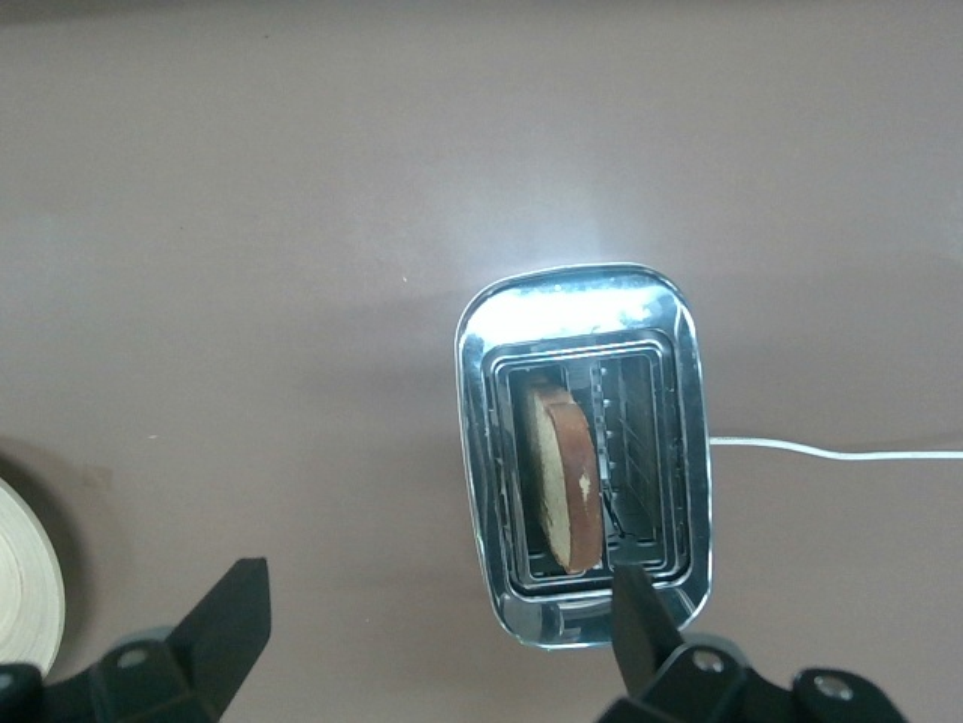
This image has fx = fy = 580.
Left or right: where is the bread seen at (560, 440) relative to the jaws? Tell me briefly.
Hmm, right.

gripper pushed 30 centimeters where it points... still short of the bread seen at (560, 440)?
No

